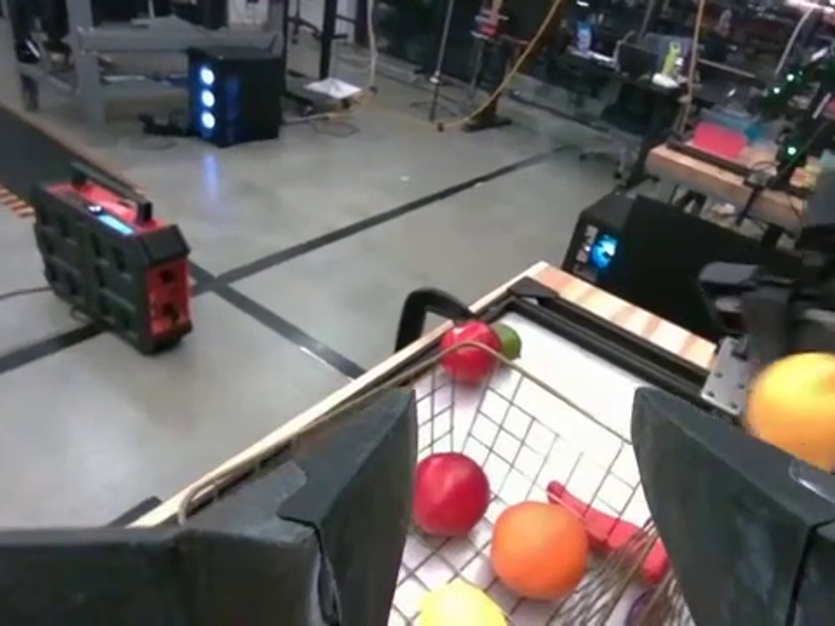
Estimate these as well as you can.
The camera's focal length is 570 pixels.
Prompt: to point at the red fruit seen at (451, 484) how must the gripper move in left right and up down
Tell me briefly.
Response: The offset is 0.029 m left and 0.226 m down.

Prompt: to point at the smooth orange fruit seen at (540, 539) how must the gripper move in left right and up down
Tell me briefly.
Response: The offset is 0.039 m right and 0.246 m down.

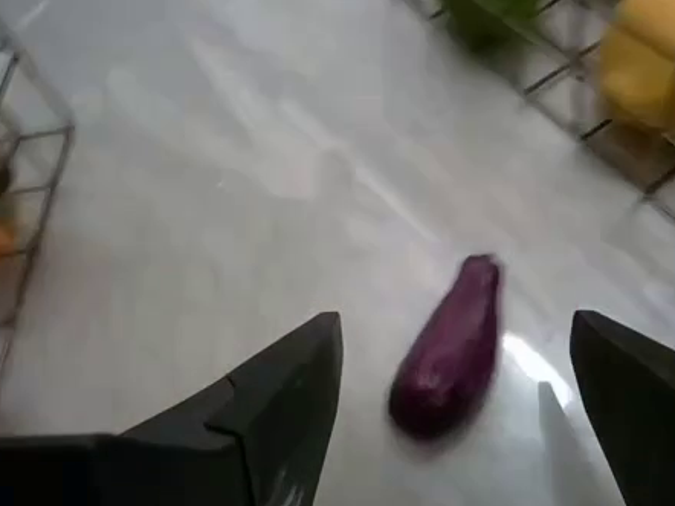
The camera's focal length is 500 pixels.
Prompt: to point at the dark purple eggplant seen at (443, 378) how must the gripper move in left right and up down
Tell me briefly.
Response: The offset is 0.001 m left and 0.025 m down.

